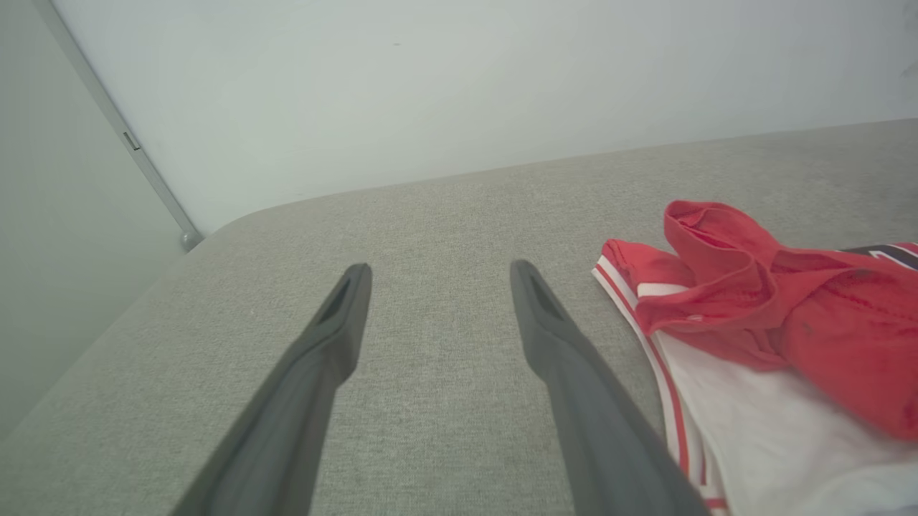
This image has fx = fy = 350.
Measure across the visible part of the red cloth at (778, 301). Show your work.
True size ~ 6.2 cm
Endpoints: (751, 367), (800, 249)
Size in pixels = sqrt((800 - 751)**2 + (367 - 249)**2) = 128 px
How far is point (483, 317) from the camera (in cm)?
24.3
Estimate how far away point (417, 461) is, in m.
0.18
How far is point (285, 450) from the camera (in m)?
0.06
